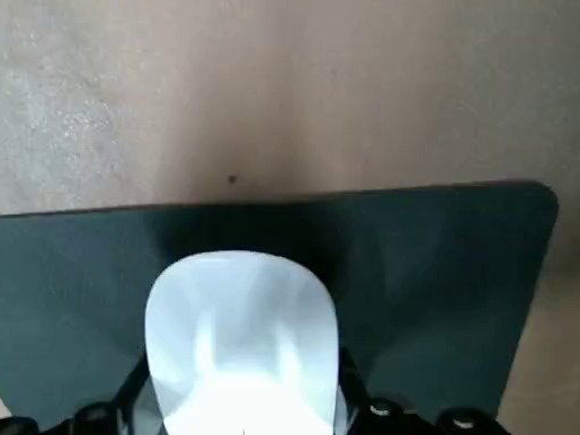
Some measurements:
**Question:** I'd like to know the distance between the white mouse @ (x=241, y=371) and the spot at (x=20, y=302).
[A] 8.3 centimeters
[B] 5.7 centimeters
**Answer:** A

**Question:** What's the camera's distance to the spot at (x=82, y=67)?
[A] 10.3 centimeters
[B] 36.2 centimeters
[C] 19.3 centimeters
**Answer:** A

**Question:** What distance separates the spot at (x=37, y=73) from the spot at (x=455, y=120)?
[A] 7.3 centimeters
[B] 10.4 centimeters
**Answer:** B

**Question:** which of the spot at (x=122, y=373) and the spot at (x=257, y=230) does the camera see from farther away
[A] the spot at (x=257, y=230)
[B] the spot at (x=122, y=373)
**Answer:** B

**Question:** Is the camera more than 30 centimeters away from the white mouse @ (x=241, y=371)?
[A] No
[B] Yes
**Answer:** A

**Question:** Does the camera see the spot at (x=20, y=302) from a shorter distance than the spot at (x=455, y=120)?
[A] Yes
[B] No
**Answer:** B

